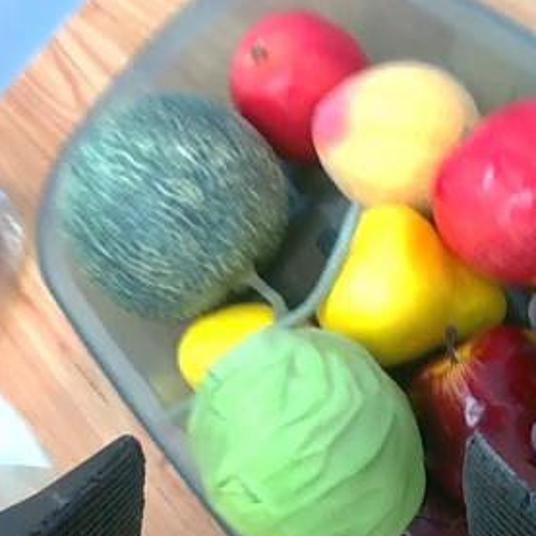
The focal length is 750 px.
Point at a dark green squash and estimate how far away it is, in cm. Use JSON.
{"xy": [171, 202], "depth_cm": 34.7}
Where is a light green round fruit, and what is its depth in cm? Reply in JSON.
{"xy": [302, 442], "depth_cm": 25.6}
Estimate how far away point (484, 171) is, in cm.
31.0
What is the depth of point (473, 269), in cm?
33.9
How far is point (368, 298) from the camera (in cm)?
32.9
